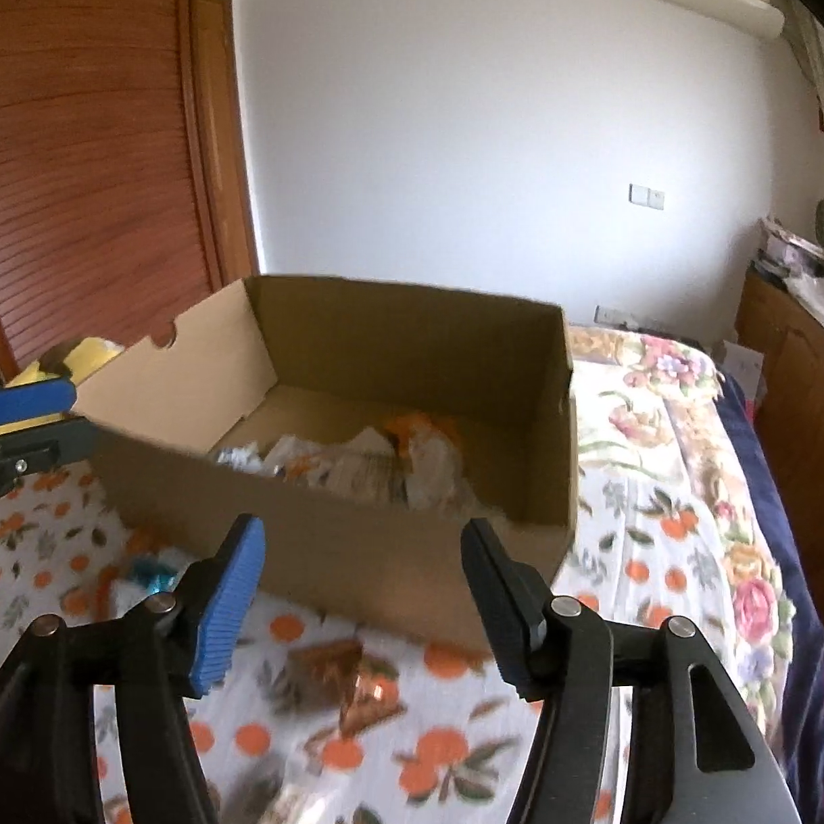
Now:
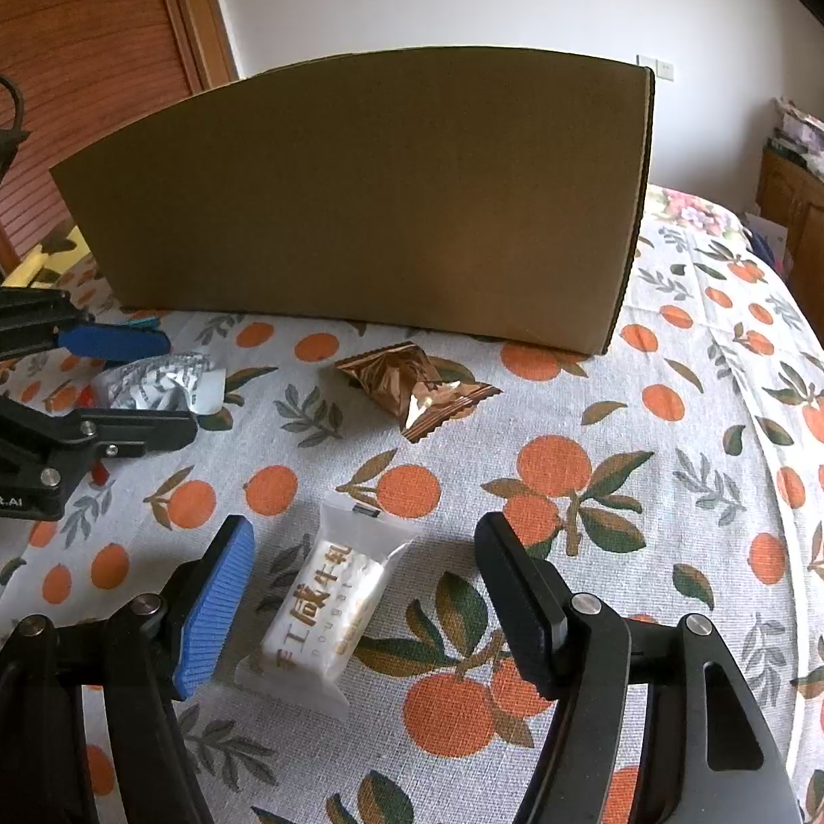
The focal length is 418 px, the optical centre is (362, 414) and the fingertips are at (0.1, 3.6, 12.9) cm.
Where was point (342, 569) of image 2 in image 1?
[297, 804]
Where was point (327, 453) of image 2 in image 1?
[291, 722]
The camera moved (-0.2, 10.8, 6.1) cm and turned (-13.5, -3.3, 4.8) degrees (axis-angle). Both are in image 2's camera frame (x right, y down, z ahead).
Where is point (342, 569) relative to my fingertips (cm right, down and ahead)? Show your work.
Match in image 1: (297, 804)
Lens distortion: too large to triangulate
Depth ≈ 10.8 cm
Right of the camera ≈ -0.5 cm
Down from the camera ≈ 4.2 cm
Offset = (right, down, depth) - fingertips = (-0.5, 4.2, 10.8) - (0.1, 3.6, 12.9) = (-0.6, 0.6, -2.1) cm
Between the fingers? yes
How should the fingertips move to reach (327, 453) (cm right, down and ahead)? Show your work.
Match in image 1: (291, 722)
Lens distortion: too large to triangulate
Depth ≈ 15.2 cm
Right of the camera = (x - centre x) * depth / focal length = (327 - 362) * 15.2 / 418 = -1.3 cm
Down from the camera = (y - centre y) * depth / focal length = (453 - 414) * 15.2 / 418 = 1.4 cm
Offset = (right, down, depth) - fingertips = (-1.3, 1.4, 15.2) - (0.1, 3.6, 12.9) = (-1.4, -2.2, 2.3) cm
Between the fingers? no
